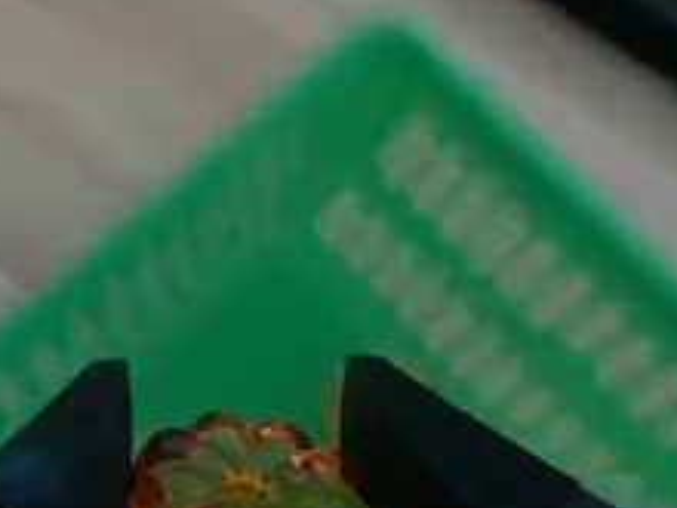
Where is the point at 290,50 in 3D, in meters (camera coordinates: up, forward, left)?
(0.046, 0.229, 0.012)

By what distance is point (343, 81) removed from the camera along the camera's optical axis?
165 mm

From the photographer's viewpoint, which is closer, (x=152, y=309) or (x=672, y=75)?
(x=152, y=309)

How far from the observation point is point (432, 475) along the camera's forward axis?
0.080 m

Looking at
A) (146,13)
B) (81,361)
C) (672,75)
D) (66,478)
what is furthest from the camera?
(672,75)

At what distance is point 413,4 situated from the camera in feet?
0.810

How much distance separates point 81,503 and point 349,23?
0.183 meters

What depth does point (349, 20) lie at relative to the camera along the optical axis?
23.8cm

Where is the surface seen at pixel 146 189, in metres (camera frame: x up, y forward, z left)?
(0.013, 0.204, 0.040)

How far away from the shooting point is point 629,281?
0.178 metres

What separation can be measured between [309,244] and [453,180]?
0.109ft

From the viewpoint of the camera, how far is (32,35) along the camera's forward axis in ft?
0.676

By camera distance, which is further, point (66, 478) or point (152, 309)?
point (152, 309)

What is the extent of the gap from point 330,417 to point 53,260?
0.201 feet

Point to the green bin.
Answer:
(490, 334)

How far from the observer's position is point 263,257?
0.645 feet

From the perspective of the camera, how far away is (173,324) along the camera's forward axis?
18.3cm
